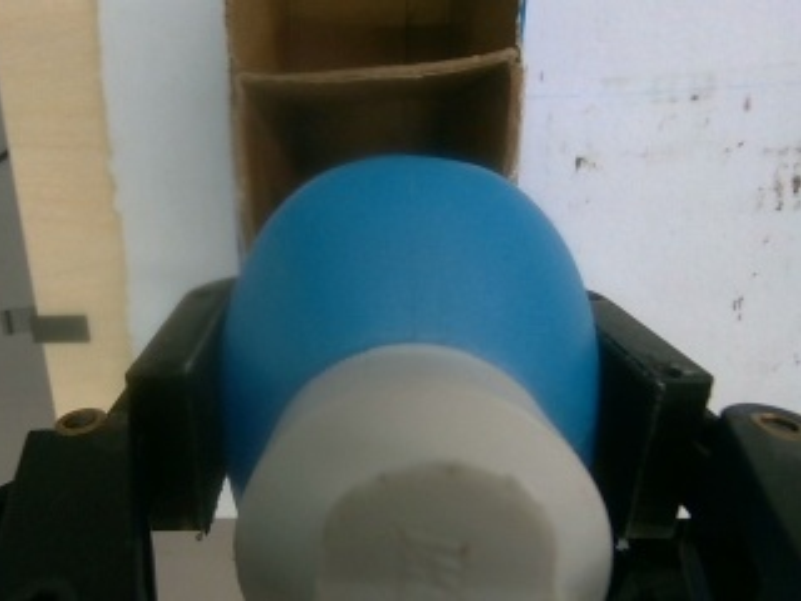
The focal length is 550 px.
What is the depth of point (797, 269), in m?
0.35
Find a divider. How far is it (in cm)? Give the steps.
Location: (374, 81)
Edges: (232, 127), (520, 117)
Size in the image = √((520 − 232)² + (127 − 117)²) = 288 px
Physical size ≈ 10.0 cm
Depth = focal length × physical size ÷ size in the image = 550 × 10.0 ÷ 288 = 19.1 cm
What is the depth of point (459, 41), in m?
0.31
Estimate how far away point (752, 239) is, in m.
0.35
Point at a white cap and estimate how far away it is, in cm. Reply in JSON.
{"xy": [424, 482], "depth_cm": 5.1}
